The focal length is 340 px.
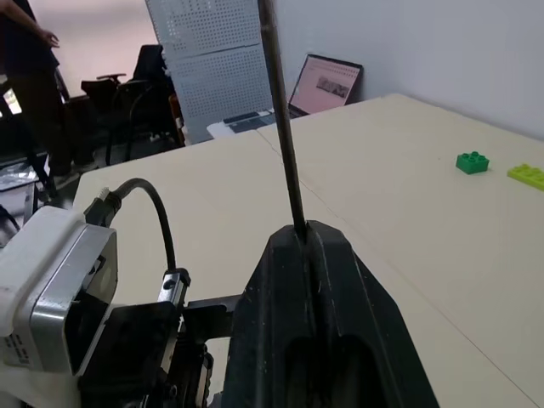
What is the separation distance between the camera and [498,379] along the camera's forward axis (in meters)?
0.258

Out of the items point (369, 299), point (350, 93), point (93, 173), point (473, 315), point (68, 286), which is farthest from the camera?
point (350, 93)

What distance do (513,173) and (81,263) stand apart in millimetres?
559

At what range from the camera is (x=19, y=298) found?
91 millimetres

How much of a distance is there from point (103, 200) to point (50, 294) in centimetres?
6.1

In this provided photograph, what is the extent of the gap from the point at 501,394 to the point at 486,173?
0.349 meters

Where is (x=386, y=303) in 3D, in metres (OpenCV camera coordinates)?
(0.023, 0.019, 0.065)

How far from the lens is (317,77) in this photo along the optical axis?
1085 mm

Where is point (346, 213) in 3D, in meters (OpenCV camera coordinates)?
(0.108, 0.012, 0.466)

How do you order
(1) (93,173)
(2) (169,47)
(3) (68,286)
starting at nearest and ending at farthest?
(3) (68,286), (1) (93,173), (2) (169,47)

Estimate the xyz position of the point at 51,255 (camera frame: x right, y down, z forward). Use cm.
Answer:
(-6.9, 1.6, 10.4)

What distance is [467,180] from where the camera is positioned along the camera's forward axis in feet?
1.613

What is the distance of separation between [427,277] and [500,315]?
7.0cm

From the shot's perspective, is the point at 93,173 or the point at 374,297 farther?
the point at 93,173

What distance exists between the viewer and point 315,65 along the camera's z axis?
1.098 meters

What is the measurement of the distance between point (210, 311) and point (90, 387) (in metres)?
0.058

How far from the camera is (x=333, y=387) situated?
6.2cm

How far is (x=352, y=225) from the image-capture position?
44.3 cm

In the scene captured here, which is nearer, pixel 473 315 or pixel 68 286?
pixel 68 286

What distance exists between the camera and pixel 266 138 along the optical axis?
0.735 m

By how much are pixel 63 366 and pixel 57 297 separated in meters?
0.025

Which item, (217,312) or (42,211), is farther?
(217,312)

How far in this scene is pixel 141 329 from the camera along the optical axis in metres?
0.138
